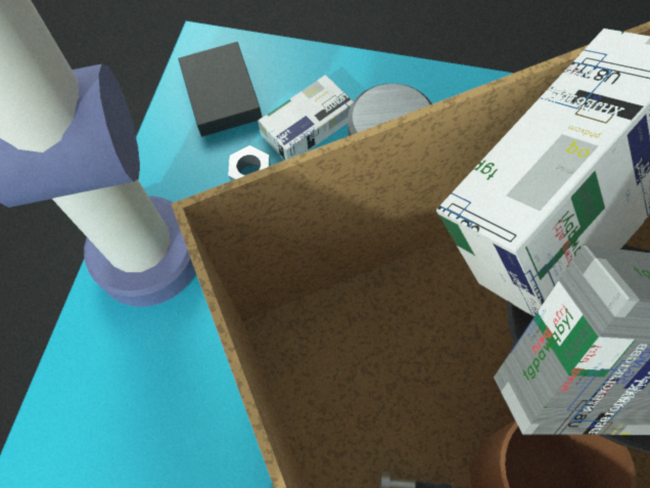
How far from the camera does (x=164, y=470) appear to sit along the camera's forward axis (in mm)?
503

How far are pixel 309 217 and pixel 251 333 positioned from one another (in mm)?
163

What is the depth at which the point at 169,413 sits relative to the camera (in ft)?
1.715

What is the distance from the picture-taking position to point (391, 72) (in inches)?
26.33

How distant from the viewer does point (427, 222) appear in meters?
0.525

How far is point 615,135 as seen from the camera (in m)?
0.342

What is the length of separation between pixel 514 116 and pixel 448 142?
5.0 cm

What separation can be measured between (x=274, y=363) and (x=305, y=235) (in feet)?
0.466

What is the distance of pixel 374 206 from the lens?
0.456 meters

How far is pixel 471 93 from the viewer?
382 millimetres

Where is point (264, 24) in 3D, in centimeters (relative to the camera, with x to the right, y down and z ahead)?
(-18.0, -64.9, 183.1)

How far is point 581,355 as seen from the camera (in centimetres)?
26.5

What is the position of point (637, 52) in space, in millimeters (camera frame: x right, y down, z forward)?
(184, -113, 369)

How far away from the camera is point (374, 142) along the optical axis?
1.246 feet

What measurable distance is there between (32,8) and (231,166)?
291mm

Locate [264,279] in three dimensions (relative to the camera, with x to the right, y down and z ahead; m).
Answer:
(-0.049, 0.029, 0.491)

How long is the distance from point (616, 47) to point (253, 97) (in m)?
0.360
